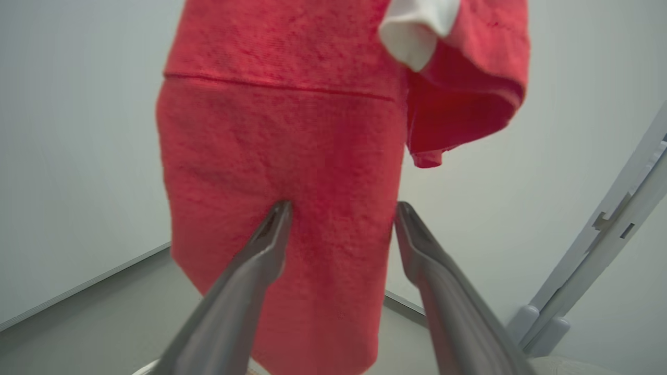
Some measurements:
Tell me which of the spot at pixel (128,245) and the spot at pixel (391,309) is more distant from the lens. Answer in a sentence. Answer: The farther one is the spot at pixel (391,309).
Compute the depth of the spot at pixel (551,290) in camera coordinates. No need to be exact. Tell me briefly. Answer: 57 centimetres.
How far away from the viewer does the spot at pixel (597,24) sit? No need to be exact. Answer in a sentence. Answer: I'd estimate 42 centimetres.
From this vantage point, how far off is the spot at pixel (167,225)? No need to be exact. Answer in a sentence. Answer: That's 72 centimetres.
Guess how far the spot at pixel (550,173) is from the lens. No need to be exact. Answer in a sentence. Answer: The camera is 51 centimetres from the spot at pixel (550,173).
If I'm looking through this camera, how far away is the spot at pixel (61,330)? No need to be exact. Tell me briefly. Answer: About 54 centimetres.
